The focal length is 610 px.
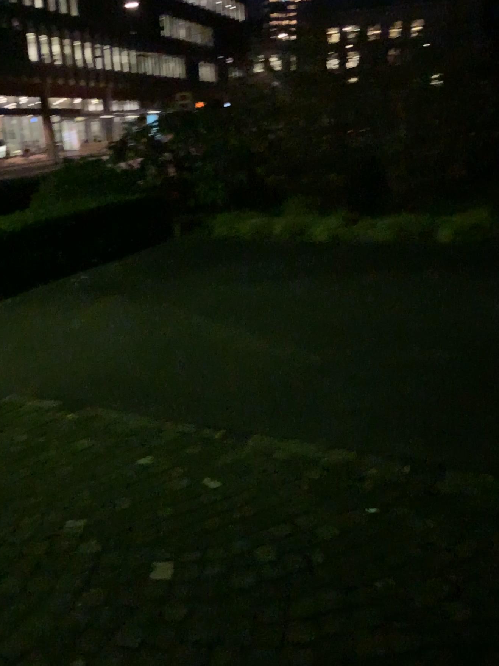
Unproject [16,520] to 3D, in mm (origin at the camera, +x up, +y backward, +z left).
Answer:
(-773, -2501, 964)

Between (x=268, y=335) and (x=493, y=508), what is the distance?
2.50m

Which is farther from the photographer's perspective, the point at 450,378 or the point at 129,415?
the point at 450,378

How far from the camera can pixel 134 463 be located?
2.91m

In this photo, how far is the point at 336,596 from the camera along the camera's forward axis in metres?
2.00

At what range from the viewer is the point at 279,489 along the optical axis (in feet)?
8.65

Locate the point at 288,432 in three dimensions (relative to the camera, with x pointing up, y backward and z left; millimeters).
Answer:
(-516, -3145, -203)

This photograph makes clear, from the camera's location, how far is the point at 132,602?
2.02 metres

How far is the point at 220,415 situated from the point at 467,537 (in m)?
1.51

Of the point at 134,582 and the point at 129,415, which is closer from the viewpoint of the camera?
the point at 134,582

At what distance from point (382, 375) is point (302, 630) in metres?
2.14

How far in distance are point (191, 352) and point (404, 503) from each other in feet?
7.39

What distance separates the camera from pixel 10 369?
4.24 metres

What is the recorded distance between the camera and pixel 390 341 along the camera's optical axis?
14.4ft

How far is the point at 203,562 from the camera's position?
2.19 metres

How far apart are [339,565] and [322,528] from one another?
0.70ft

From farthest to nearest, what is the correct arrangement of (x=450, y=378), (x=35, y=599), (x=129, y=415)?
(x=450, y=378) > (x=129, y=415) > (x=35, y=599)

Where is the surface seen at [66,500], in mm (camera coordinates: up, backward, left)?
(-724, -2619, 789)

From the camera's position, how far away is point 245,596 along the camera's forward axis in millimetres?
2022

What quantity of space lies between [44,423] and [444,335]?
2.84 m

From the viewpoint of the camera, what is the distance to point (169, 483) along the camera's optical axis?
8.93ft

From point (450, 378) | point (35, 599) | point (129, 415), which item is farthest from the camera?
point (450, 378)
